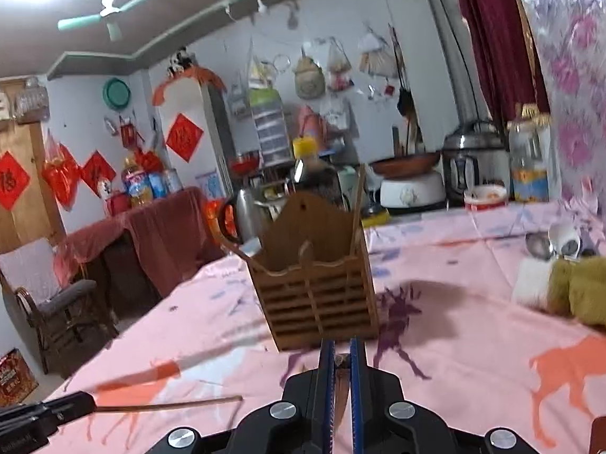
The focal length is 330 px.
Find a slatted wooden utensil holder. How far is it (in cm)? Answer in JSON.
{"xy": [312, 277], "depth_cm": 39.2}
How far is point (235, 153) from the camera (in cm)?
271.8
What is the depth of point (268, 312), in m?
0.418
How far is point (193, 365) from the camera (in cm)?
43.2
